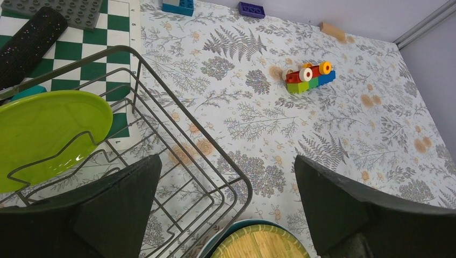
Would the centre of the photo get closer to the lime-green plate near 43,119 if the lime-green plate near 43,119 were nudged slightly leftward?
no
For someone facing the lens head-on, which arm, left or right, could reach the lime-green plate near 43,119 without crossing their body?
right
